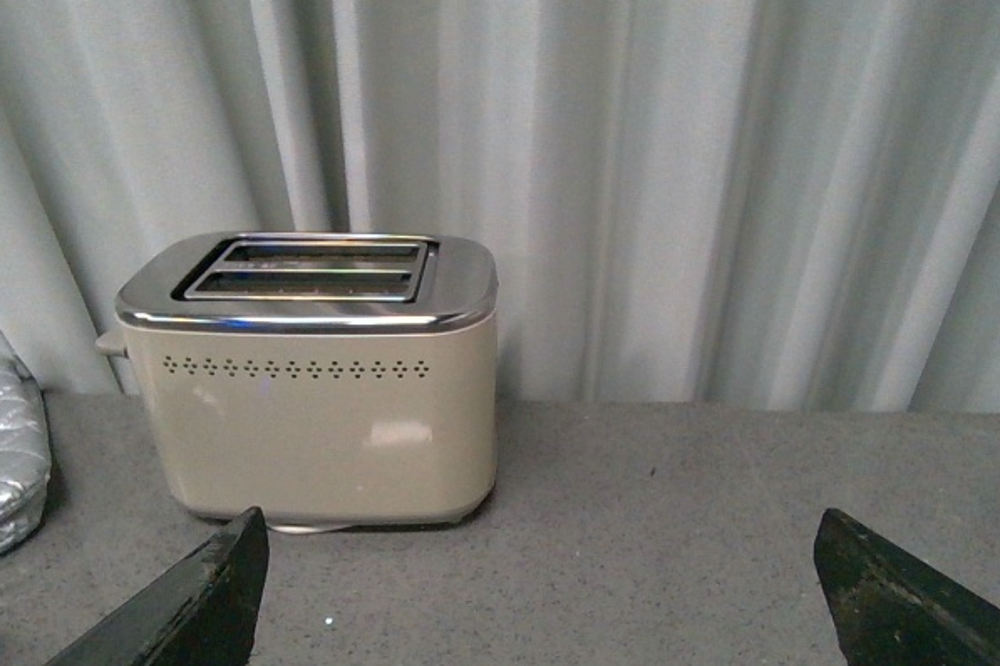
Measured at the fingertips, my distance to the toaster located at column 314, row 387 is 341 mm.
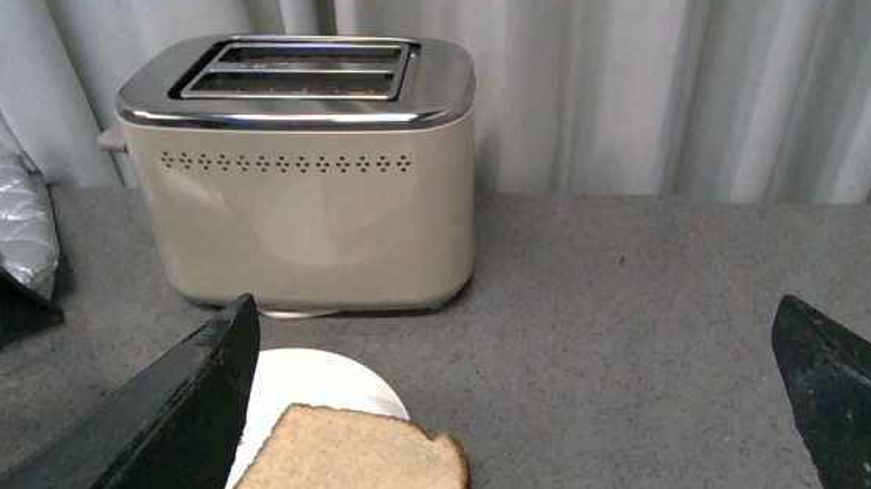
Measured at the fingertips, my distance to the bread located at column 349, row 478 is 305 mm.
